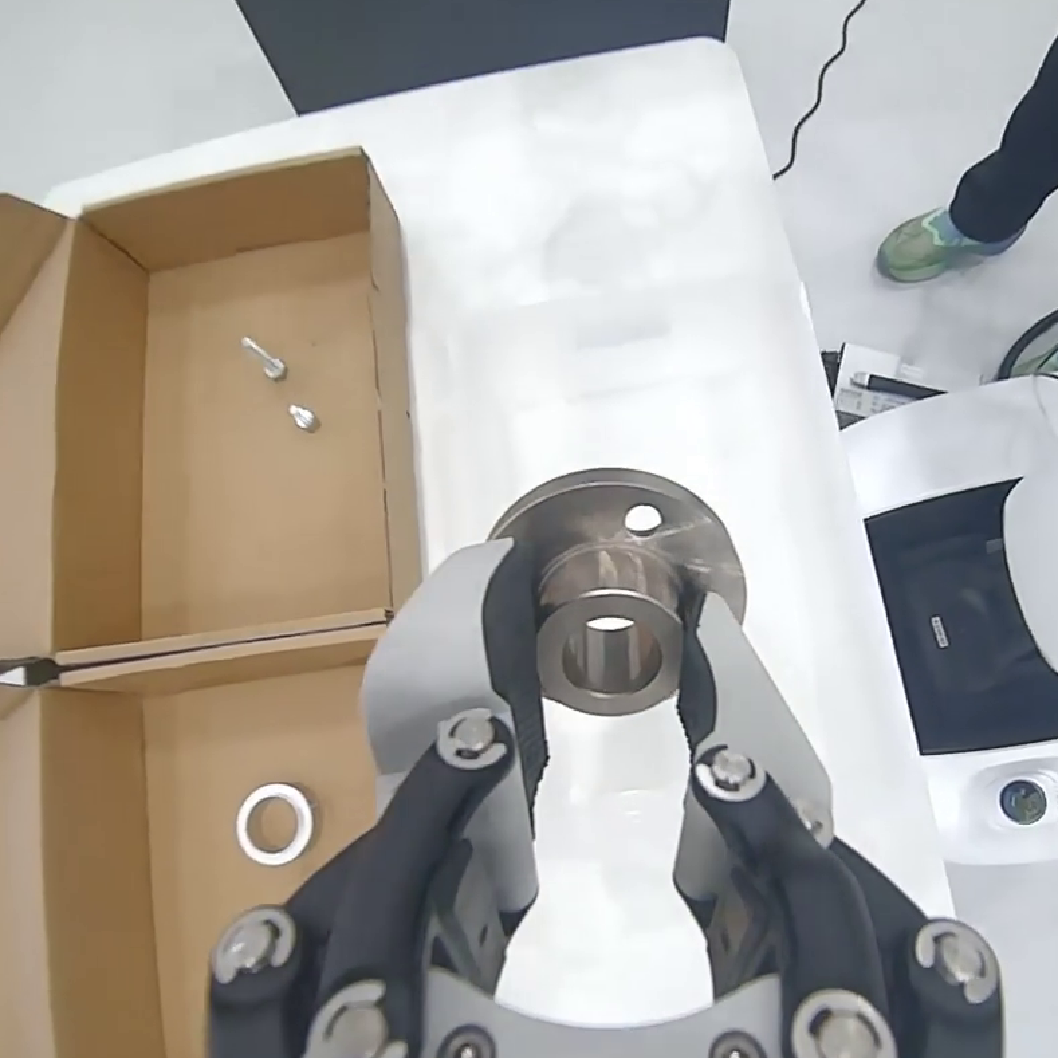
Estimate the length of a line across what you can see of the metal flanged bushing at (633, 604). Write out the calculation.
True size ≈ 5.0 cm
Edges: (591, 471), (664, 699)
Size in the image = sqrt((664 - 591)^2 + (699 - 471)^2) = 239 px
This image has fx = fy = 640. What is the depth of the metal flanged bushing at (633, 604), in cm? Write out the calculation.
Depth = focal length * true size / size in the image = 640 * 5.0 / 239 = 13.4 cm
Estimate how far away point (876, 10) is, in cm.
133.2
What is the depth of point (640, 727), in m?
0.41
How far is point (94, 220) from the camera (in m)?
0.43
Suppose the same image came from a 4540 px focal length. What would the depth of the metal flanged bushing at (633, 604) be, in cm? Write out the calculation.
Depth = focal length * true size / size in the image = 4540 * 5.0 / 239 = 95.0 cm
